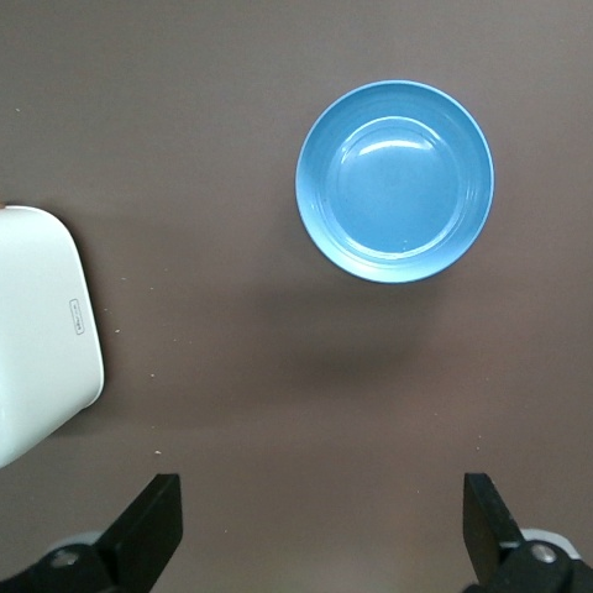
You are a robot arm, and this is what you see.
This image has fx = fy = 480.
Suppose a robot must pull the white toaster, not push it, so it ends up further off-centre in the image. Which side of the white toaster should the gripper hold, left or right?
Left
Measuring the gap starting at the gripper and ending at the white toaster, which direction would the ruler point, from the camera's view, right or left?
Left
